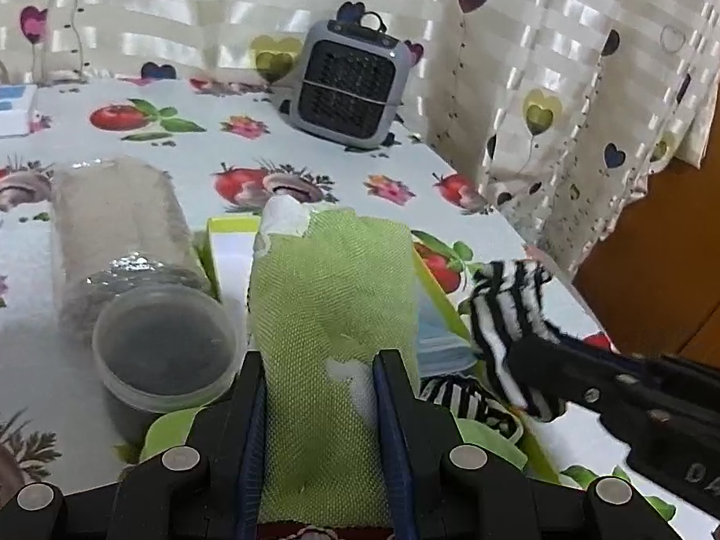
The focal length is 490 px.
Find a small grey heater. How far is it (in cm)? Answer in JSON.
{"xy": [347, 80], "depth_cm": 50.1}
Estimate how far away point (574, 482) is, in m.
0.26
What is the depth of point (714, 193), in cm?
73.1
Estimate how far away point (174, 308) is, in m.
0.23
